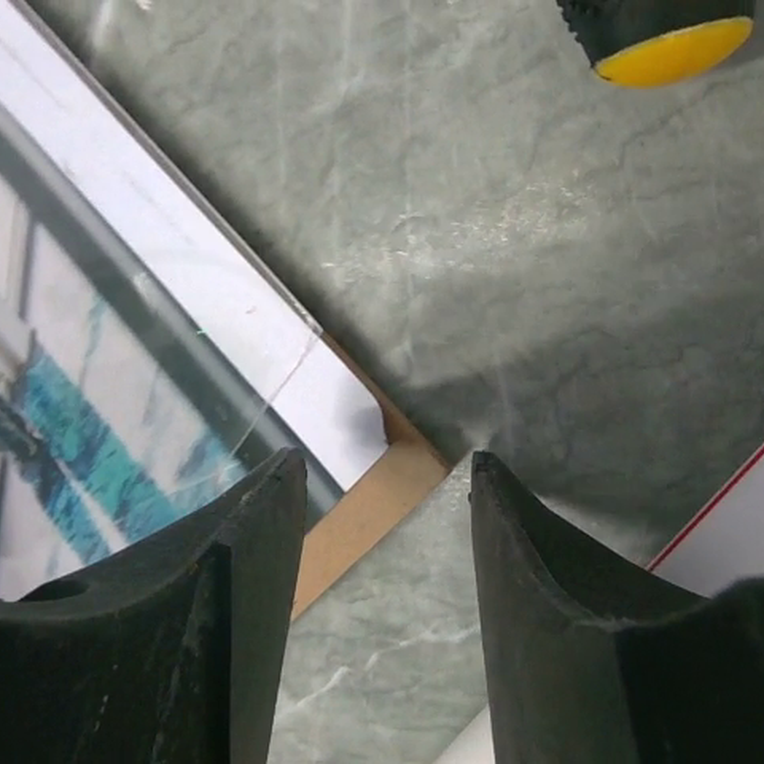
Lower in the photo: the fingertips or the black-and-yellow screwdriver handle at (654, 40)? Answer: the fingertips
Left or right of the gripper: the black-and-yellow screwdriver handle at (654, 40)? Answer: right
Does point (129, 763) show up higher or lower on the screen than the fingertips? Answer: lower
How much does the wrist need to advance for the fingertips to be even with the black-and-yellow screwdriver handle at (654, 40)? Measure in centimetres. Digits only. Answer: 0.8
